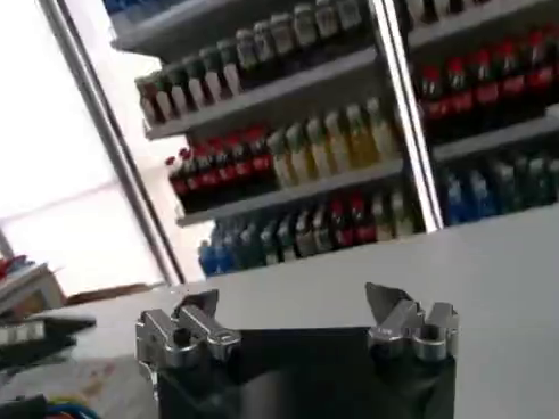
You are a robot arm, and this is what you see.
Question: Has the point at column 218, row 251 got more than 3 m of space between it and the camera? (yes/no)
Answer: No

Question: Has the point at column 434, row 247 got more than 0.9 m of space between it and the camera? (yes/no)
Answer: No

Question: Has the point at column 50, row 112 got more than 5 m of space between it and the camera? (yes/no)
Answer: No

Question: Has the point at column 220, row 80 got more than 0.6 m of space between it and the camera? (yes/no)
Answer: Yes

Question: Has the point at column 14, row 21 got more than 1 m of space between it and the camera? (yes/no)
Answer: Yes

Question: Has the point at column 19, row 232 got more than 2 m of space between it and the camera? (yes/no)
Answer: Yes

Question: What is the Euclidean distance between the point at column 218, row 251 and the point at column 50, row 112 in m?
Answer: 1.57

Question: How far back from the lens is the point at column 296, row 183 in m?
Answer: 1.37

